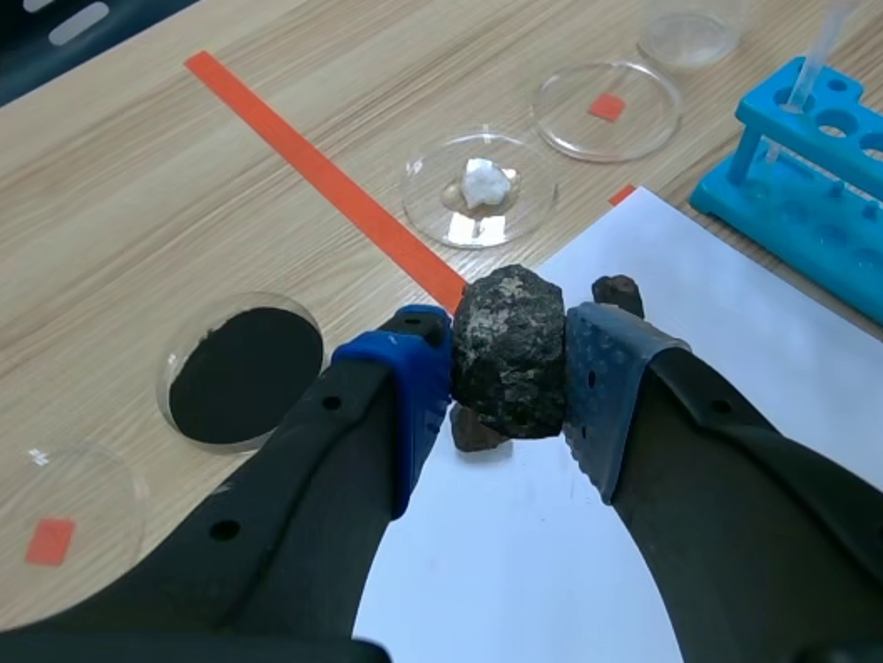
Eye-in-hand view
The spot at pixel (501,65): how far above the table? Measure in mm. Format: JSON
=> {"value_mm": 0}
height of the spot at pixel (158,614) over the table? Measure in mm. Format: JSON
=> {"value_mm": 219}
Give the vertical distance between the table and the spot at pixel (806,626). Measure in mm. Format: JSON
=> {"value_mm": 201}
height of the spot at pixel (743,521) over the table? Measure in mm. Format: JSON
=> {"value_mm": 197}
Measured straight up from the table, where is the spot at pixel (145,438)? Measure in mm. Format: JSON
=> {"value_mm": 0}
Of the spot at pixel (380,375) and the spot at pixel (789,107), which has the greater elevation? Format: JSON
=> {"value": "spot at pixel (380,375)"}
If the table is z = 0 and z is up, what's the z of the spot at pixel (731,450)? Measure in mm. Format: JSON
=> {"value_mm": 201}
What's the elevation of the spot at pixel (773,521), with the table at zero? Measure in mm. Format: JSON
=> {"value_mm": 202}
